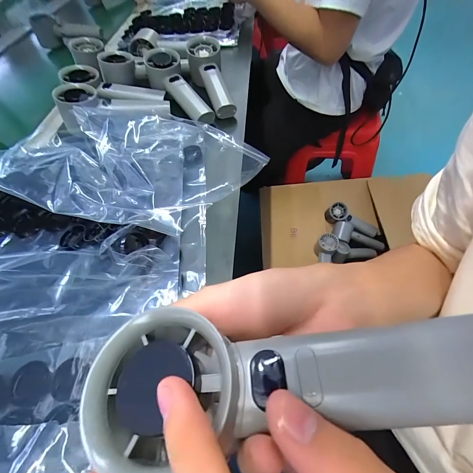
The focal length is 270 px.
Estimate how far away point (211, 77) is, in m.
0.429
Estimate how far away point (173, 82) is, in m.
0.412
